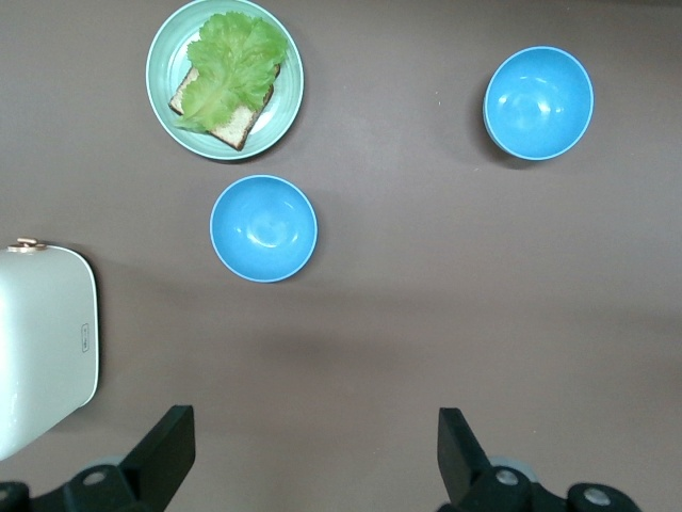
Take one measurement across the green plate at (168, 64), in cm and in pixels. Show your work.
True span ~ 20.0 cm
Edges: (146, 80), (303, 80)
Apparent span = 303 - 146 = 157 px
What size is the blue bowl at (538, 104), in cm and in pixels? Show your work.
True span ~ 13.6 cm
Edges: (538, 46), (538, 159)
Apparent span = 159 - 46 = 113 px
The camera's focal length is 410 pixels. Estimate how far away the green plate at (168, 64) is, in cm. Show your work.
Distance from the camera = focal length * true span / apparent span = 410 * 20.0 / 157 = 52.2 cm
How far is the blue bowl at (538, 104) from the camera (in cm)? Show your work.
Distance from the camera = focal length * true span / apparent span = 410 * 13.6 / 113 = 49.3 cm
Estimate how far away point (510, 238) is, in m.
0.576
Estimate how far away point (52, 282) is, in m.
0.493
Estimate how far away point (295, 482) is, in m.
0.623
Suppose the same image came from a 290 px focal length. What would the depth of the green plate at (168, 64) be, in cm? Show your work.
Distance from the camera = focal length * true span / apparent span = 290 * 20.0 / 157 = 36.9 cm
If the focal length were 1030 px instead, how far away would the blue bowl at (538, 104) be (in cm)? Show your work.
Distance from the camera = focal length * true span / apparent span = 1030 * 13.6 / 113 = 124.0 cm
